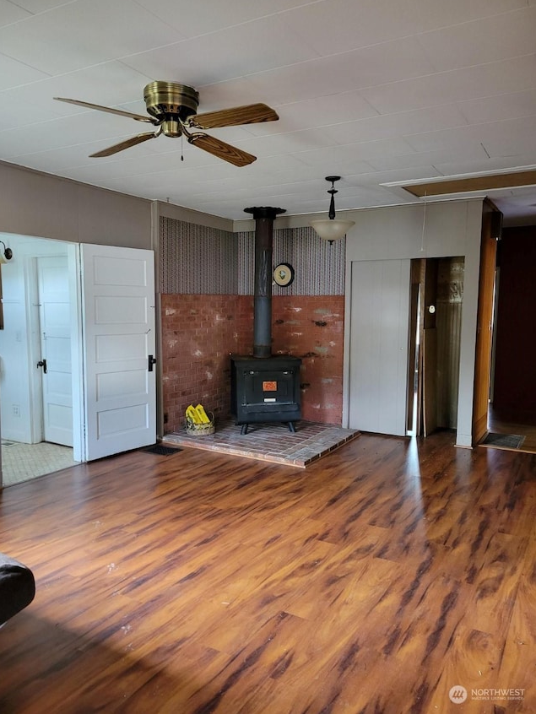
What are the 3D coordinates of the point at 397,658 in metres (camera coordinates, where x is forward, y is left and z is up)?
(2.20, -0.54, -1.26)

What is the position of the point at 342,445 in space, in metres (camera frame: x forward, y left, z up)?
(5.51, -0.78, -0.92)

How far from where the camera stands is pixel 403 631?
94.0 inches

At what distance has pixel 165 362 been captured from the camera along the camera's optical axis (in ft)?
18.6

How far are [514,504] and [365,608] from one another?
1889 millimetres

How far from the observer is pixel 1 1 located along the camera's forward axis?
6.10 ft

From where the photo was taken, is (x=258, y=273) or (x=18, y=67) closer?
(x=18, y=67)

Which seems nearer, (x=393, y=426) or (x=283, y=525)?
(x=283, y=525)

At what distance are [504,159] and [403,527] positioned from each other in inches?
106

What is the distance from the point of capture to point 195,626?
2.41m

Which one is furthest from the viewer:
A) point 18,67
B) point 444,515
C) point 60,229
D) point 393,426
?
point 393,426

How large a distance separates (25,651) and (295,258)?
197 inches

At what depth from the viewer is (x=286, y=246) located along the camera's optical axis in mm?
6438

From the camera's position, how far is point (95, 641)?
2.29m

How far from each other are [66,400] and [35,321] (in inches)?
35.5

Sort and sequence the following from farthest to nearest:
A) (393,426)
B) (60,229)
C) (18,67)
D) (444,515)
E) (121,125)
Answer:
(393,426) > (60,229) > (444,515) > (121,125) > (18,67)

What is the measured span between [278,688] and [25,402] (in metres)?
4.42

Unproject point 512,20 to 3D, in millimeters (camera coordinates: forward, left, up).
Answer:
(1951, -910, 1251)

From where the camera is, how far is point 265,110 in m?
2.21

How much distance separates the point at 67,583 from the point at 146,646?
2.39 ft

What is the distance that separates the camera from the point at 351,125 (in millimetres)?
3081

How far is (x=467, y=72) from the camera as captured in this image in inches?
93.7

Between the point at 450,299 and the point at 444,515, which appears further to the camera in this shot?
the point at 450,299
